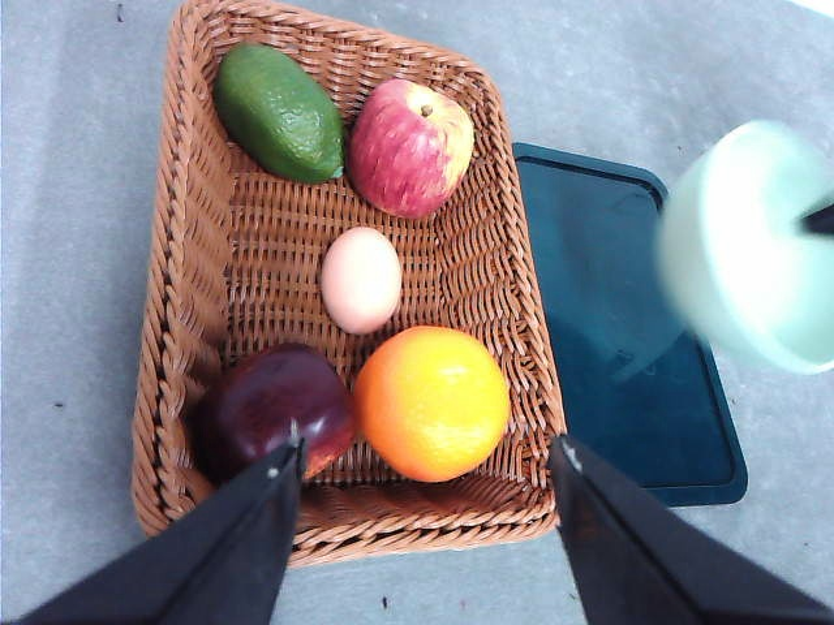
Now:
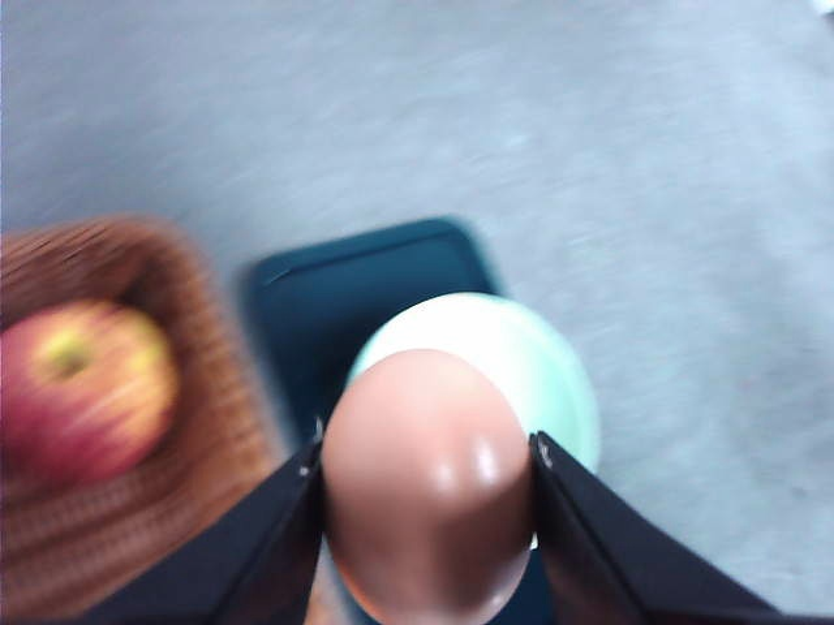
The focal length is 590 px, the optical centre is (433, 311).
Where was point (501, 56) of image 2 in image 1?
[709, 85]
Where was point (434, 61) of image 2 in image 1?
[658, 69]
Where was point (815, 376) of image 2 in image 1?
out of view
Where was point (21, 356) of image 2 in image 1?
[399, 90]
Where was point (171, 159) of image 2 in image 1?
hidden
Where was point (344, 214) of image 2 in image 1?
[571, 140]
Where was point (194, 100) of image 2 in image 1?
[487, 29]
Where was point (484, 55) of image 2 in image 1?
[696, 79]
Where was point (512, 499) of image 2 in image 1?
moved
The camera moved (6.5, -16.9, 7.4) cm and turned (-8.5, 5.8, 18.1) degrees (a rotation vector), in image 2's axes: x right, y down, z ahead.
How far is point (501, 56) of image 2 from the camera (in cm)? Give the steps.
In image 1: (709, 85)
Lens distortion: small
With the camera's turn undone = (709, 85) rotated by (8.5, -5.8, -18.1) degrees = (559, -82)
Parallax in y = -82 - 56 = -138 px
Pixels from centre = -82 - 311 = -393 px
Depth = (focal length * move down - pixels from centre * move ahead) / parallax = (590 * (-16.9) - (-393) * 7.4) / (-138) = (-9971 - (-2908.2)) / (-138) = -7062.8 / (-138) = 51.2 cm
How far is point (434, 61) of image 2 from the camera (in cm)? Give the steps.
In image 1: (658, 69)
Lens distortion: small
With the camera's turn undone = (658, 69) rotated by (8.5, -5.8, -18.1) degrees = (504, -85)
Parallax in y = -85 - 61 = -146 px
Pixels from centre = -85 - 311 = -396 px
Depth = (focal length * move down - pixels from centre * move ahead) / parallax = (590 * (-16.9) - (-396) * 7.4) / (-146) = (-9971 - (-2930.4)) / (-146) = -7040.6 / (-146) = 48.2 cm
